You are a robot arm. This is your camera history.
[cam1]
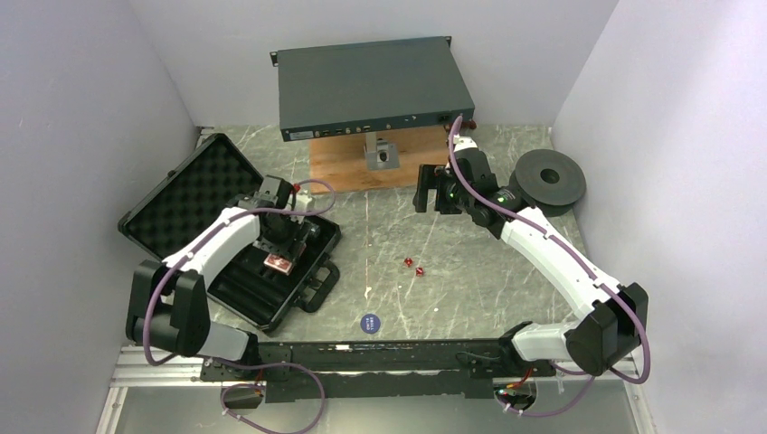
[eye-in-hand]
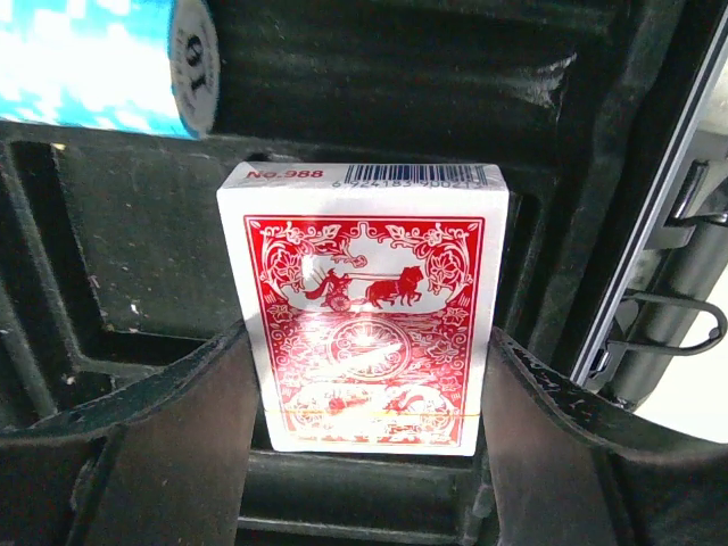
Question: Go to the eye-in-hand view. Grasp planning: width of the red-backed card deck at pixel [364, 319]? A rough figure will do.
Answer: ~0.06 m

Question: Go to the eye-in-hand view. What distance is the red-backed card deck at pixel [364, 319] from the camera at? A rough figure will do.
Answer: ~0.13 m

